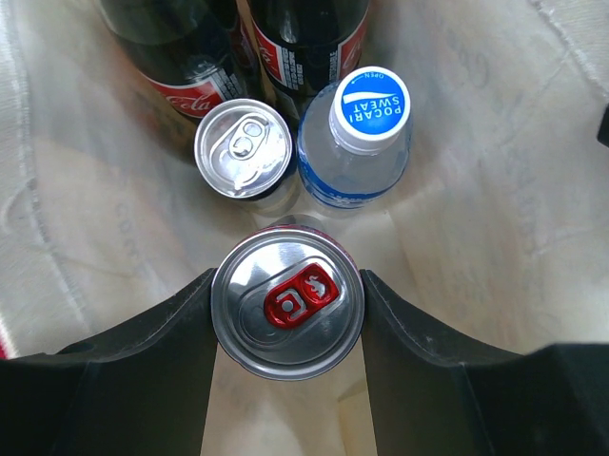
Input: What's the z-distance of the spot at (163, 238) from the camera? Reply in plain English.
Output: About 18.8 cm from the camera.
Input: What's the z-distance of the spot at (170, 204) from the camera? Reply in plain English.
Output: About 21.7 cm from the camera.
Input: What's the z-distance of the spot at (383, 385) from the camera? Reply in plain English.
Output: About 9.9 cm from the camera.
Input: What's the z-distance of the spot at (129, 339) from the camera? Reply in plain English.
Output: About 8.1 cm from the camera.
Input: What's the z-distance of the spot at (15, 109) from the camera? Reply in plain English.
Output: About 11.3 cm from the camera.
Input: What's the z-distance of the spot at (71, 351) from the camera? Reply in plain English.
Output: About 7.1 cm from the camera.
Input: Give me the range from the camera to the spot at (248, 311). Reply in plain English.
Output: 12.1 cm or so.
